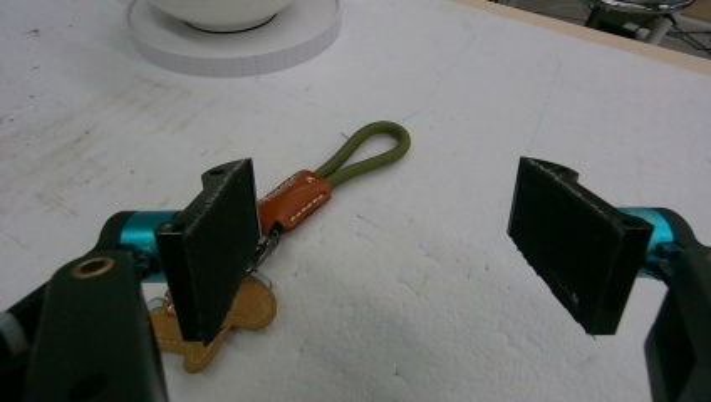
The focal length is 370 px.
I'd like to know the distance between the spot at (604, 352) and the tan charm at (243, 312).
Answer:
0.144 m
Camera-to-tan charm at (243, 312) range?
Answer:
0.141 m
Which of the spot at (550, 121) or the spot at (537, 381) is the shorter distance from the camera?
Answer:
the spot at (537, 381)
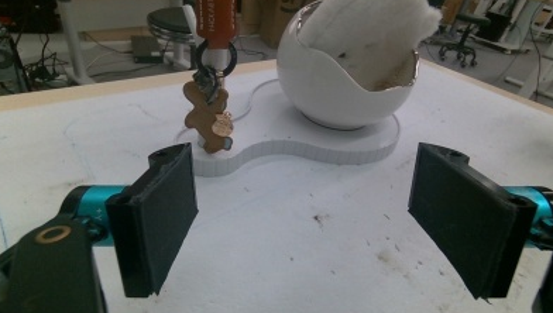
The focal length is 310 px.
I'd like to know the distance between the spot at (81, 24) and the brown gingerbread-man keychain at (206, 117).
Answer:
1.894 m
Camera-to-spot at (430, 267) range?
Answer:
0.204 m
Which of the spot at (26, 62) or the brown gingerbread-man keychain at (206, 117) is the shorter distance from the camera?
Answer:
the brown gingerbread-man keychain at (206, 117)
